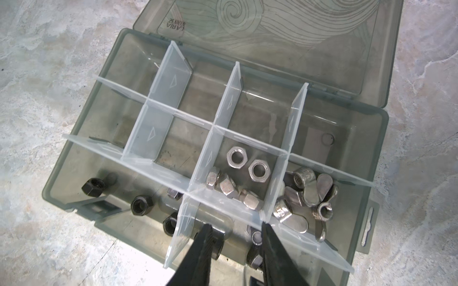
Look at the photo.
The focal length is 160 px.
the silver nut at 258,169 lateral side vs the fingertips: Right.
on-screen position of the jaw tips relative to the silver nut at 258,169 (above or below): Below.
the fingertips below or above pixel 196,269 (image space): Above.
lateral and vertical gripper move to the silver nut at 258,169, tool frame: 30mm to the right, 29mm down.
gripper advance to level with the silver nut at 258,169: 97mm.
